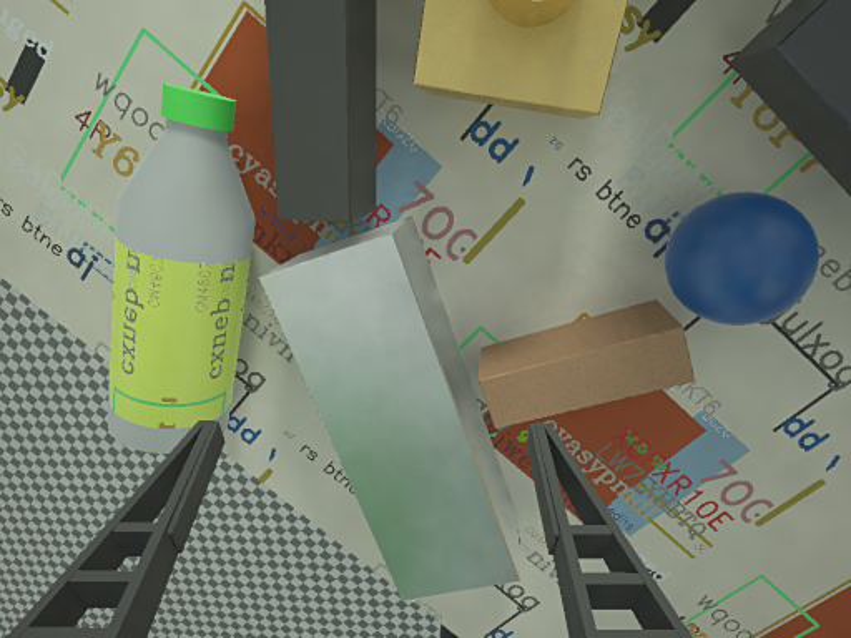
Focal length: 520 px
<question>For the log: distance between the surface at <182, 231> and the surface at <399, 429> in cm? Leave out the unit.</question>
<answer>13.1</answer>
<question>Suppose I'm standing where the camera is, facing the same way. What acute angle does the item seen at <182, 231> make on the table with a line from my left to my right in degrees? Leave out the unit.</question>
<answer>76</answer>
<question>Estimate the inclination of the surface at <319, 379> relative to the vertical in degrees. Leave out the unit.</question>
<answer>90</answer>
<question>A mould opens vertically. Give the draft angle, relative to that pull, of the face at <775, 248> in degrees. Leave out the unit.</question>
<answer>69</answer>
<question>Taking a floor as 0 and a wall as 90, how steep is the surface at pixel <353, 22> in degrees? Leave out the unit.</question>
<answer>88</answer>
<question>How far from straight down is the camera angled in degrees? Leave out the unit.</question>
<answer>20</answer>
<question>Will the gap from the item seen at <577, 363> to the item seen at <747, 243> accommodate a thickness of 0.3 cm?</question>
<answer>Yes.</answer>
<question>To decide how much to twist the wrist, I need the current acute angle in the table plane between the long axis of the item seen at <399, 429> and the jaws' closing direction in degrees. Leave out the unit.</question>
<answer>70</answer>
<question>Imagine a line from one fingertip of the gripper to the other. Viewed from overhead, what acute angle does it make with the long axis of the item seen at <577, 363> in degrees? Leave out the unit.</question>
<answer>20</answer>
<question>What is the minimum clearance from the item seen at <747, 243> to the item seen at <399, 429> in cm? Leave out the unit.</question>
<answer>10.5</answer>
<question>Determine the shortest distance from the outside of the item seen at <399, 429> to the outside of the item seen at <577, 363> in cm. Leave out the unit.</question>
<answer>1.2</answer>
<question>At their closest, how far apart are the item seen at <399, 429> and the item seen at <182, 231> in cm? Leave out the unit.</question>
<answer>1.6</answer>
